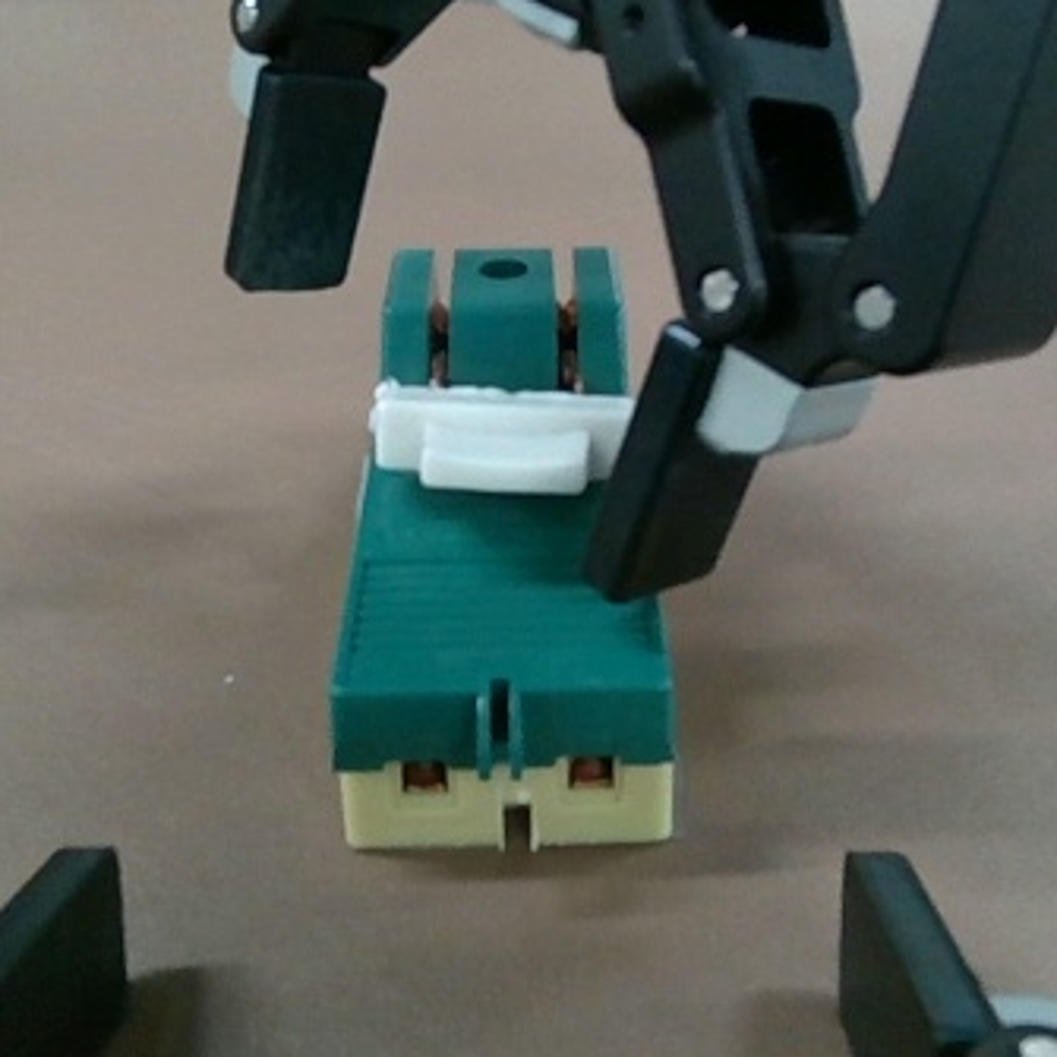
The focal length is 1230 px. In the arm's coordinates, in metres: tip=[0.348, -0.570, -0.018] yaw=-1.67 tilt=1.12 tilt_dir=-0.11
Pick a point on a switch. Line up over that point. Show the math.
Switch: at (506, 645)
Where the gripper would land: (485, 927)
Gap right in the picture ≈ 0.004 m
Gap up in the picture ≈ 0.013 m
Picture right, in the arm's axes = (cos(yaw), sin(yaw)) = (cos(-1.67), sin(-1.67)) = (-0.099, -0.995)
Picture up, in the arm's axes = (-sin(yaw), cos(yaw)) = (0.995, -0.099)
Move = gap right × picture right + gap up × picture up = 0.004 × (-0.099, -0.995) + 0.013 × (0.995, -0.099) = (0.013, -0.005) m
Target = tip + move = (0.348, -0.570) + (0.013, -0.005) = (0.361, -0.575) m
Distance to move = √(0.013² + (-0.005)²) = 0.014 m
Lined up before moving (within 0.02 m)? 0.014 < 0.02, so yes
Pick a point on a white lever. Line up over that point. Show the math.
White lever: at (493, 440)
Where the gripper would land: (485, 927)
Gap right in the picture ≈ 0.002 m
Gap up in the picture ≈ 0.039 m
Picture right, in the arm's axes = (cos(yaw), sin(yaw)) = (cos(-1.67), sin(-1.67)) = (-0.099, -0.995)
Picture up, in the arm's axes = (-sin(yaw), cos(yaw)) = (0.995, -0.099)
Move = gap right × picture right + gap up × picture up = 0.002 × (-0.099, -0.995) + 0.039 × (0.995, -0.099) = (0.039, -0.006) m
Target = tip + move = (0.348, -0.570) + (0.039, -0.006) = (0.387, -0.576) m
Distance to move = √(0.039² + (-0.006)²) = 0.039 m
Lined up before moving (within 0.02 m)? 0.039 ≥ 0.02, so no
